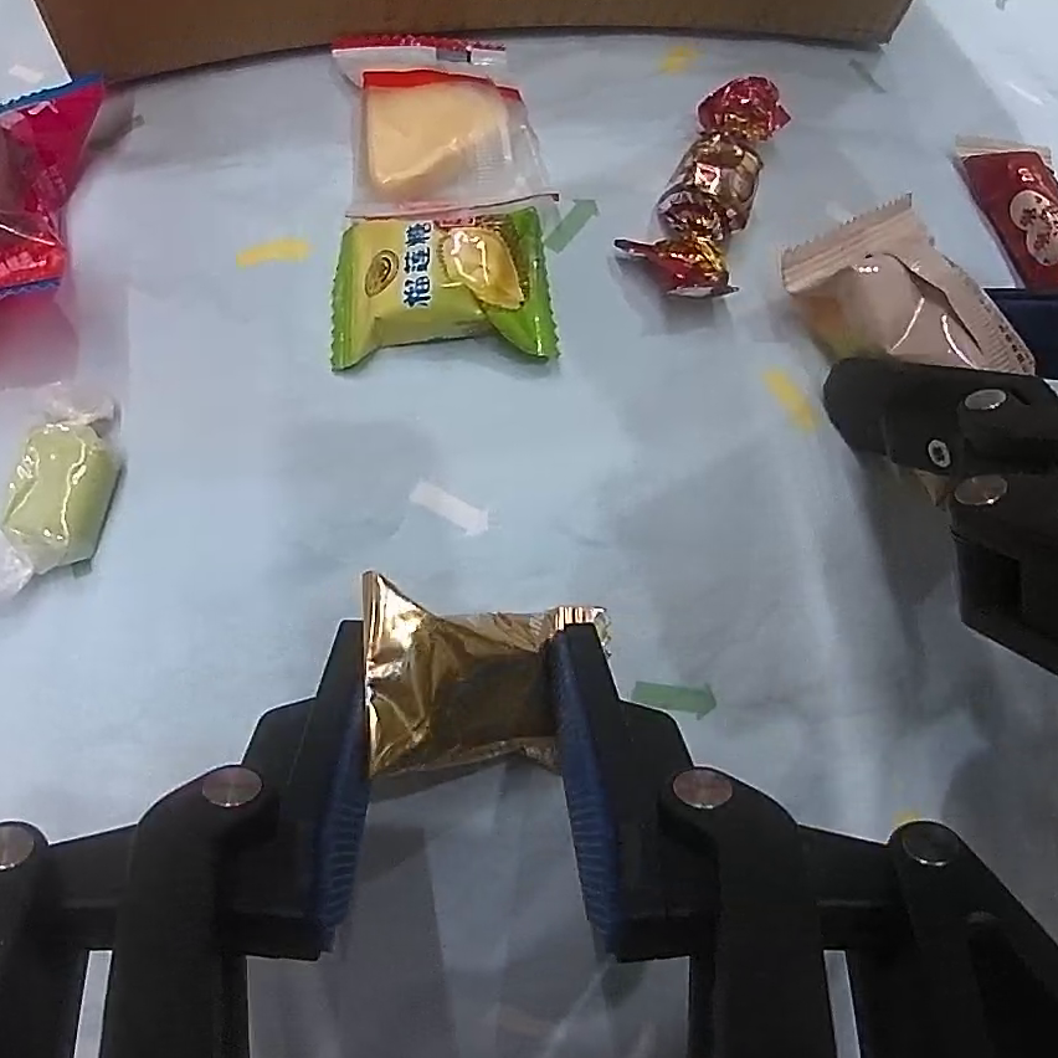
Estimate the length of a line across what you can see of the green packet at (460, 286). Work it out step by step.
True span ~ 4.1 cm
Edge pixels: (333, 294), (547, 282)
Span in pixels = sqrt((547 - 333)**2 + (294 - 282)**2) = 214 px
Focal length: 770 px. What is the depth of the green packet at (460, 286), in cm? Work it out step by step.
Depth = focal length * true span / span in pixels = 770 * 4.1 / 214 = 14.8 cm
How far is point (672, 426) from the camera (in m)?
0.142
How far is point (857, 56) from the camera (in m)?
0.183
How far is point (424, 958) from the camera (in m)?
0.109
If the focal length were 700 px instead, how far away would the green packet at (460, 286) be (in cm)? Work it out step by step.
Depth = focal length * true span / span in pixels = 700 * 4.1 / 214 = 13.4 cm
